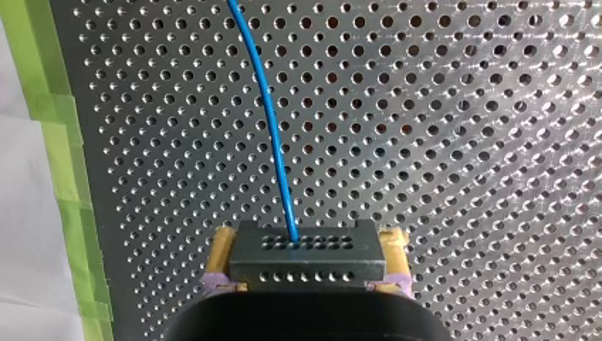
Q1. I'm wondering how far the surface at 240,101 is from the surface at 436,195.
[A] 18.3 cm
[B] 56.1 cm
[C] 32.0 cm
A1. [A] 18.3 cm

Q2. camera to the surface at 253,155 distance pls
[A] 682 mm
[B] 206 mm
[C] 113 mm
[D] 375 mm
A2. [D] 375 mm

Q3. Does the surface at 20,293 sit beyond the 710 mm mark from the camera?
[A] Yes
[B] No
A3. [B] No

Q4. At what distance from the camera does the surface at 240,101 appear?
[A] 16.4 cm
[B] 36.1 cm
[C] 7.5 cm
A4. [B] 36.1 cm

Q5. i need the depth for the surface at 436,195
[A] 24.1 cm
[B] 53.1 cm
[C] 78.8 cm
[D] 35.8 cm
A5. [D] 35.8 cm

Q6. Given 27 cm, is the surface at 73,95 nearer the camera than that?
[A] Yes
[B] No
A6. [B] No

